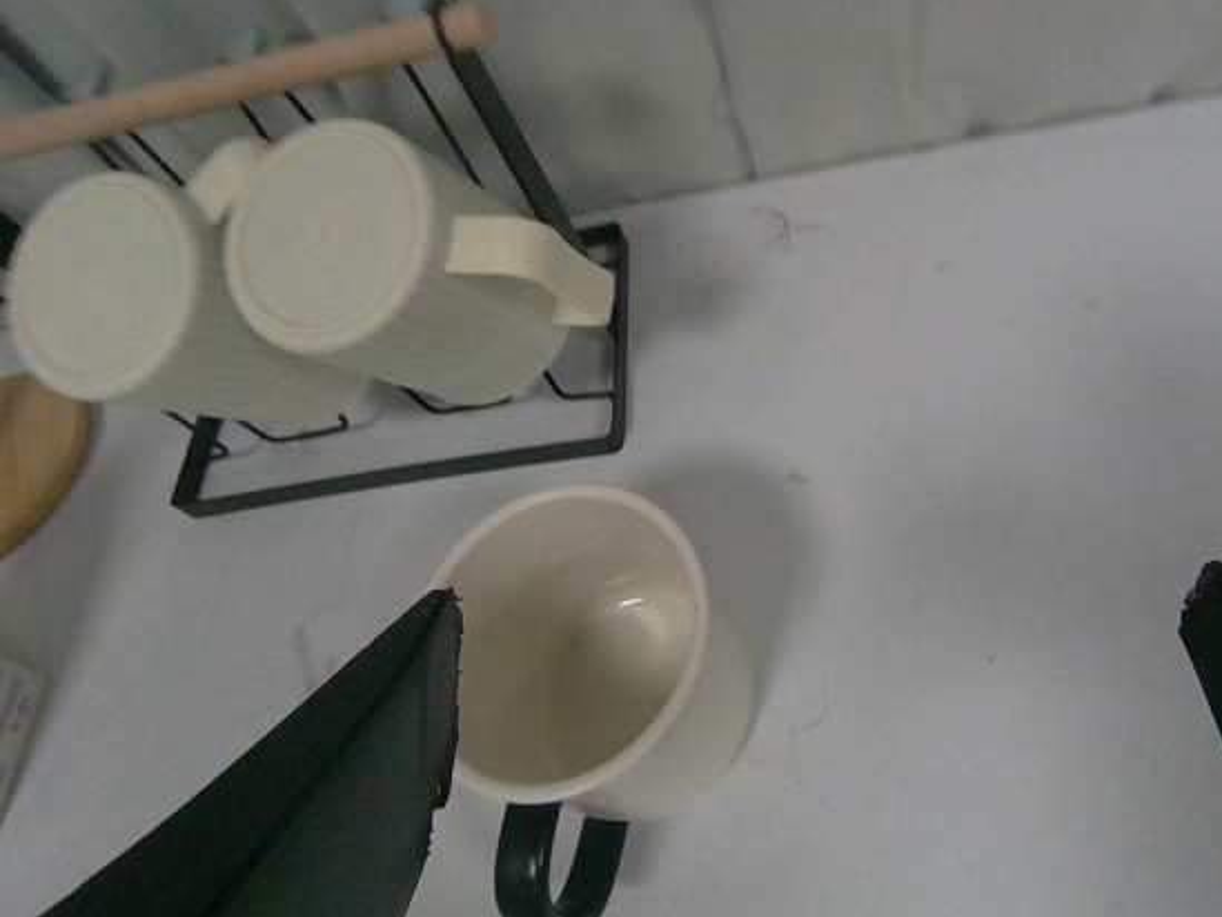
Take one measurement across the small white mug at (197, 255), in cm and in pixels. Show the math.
Real span ≈ 8.1 cm
Edges: (178, 409), (208, 168)
Span in the image = √((208 − 178)² + (409 − 168)²) = 243 px
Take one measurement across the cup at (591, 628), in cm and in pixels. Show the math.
Real span ≈ 12.2 cm
Edges: (575, 489), (618, 858)
Span in the image = √((618 − 575)² + (858 − 489)²) = 371 px
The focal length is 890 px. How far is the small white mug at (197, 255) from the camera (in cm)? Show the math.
Distance = focal length × real span / span in the image = 890 × 8.1 / 243 = 29.7 cm
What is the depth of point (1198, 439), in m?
0.336
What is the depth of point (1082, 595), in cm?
31.5
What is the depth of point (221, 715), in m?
0.369
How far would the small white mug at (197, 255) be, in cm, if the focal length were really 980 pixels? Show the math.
Distance = focal length × real span / span in the image = 980 × 8.1 / 243 = 32.7 cm
